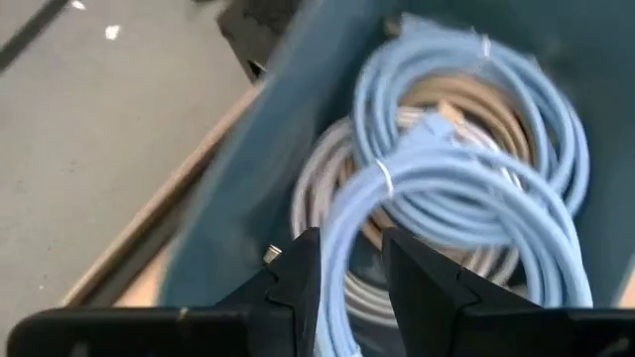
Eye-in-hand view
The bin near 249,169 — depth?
13.5 centimetres
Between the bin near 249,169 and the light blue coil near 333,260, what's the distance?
5.4 centimetres
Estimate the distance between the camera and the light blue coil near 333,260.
14.1 centimetres
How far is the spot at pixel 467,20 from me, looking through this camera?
21.2 centimetres
